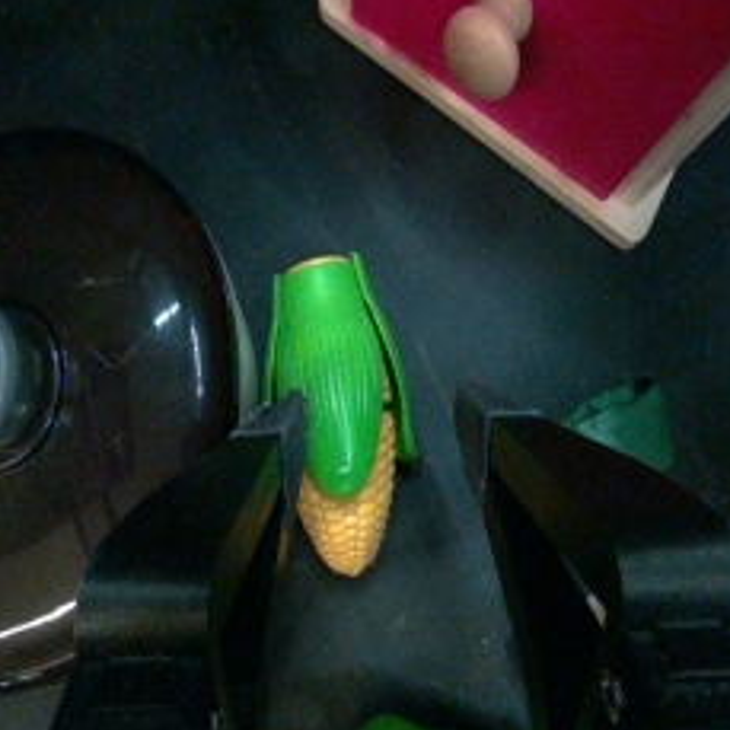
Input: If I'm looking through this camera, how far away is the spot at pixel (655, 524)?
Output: 77 mm
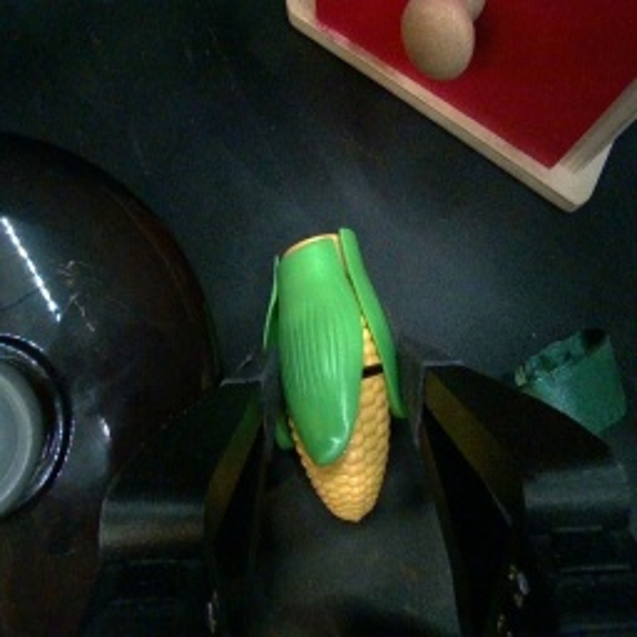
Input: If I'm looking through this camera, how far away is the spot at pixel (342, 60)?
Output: 174 mm
